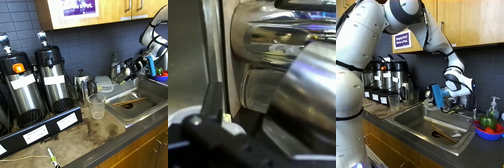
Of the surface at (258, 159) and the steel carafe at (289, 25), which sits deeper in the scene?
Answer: steel carafe at (289, 25)
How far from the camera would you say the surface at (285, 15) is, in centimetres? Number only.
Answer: 38.6
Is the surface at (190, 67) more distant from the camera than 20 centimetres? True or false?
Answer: true
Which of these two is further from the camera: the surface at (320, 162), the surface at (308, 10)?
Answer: surface at (308, 10)
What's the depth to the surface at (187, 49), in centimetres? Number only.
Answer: 36.7
